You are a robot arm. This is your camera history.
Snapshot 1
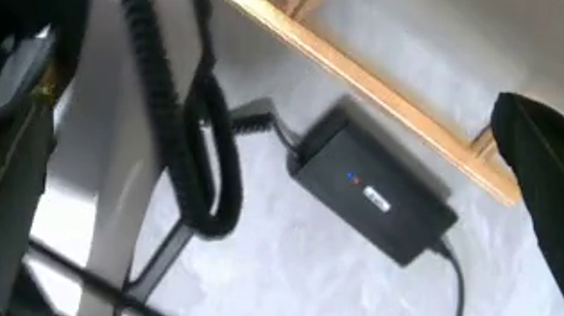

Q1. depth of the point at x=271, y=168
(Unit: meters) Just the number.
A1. 0.739

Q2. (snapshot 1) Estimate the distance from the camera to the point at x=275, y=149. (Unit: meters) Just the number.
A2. 0.722

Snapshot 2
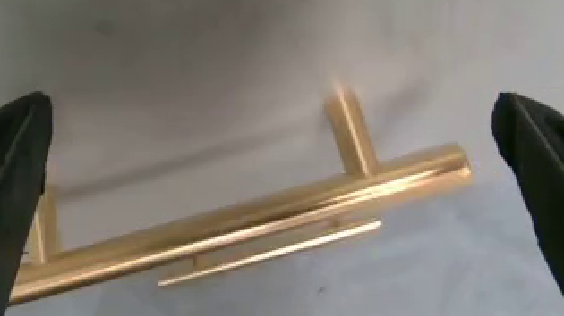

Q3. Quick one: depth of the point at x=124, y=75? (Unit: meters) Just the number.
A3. 0.149

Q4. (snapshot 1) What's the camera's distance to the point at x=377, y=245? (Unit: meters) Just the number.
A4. 0.813

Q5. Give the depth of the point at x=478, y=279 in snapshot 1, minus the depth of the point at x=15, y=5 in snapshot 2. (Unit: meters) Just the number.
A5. 0.727

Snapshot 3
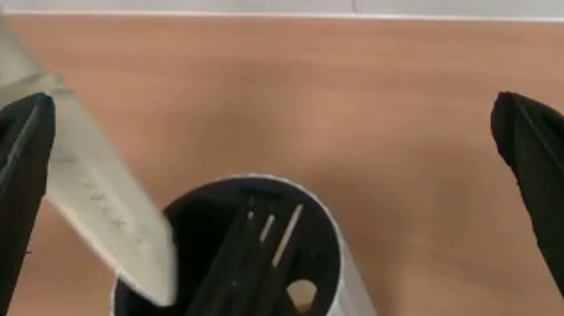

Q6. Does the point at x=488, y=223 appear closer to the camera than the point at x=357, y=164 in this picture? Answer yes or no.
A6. Yes

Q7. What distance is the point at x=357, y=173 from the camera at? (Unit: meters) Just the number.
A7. 0.611

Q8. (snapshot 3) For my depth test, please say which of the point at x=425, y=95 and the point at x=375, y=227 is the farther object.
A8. point at x=425, y=95

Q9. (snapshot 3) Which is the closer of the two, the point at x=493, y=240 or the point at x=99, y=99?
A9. point at x=493, y=240

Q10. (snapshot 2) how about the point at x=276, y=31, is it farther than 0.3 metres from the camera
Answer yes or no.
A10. No

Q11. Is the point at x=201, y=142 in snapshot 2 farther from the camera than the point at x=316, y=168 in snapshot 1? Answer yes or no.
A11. No

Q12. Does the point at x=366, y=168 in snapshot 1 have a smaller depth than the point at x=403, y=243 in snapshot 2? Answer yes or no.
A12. No

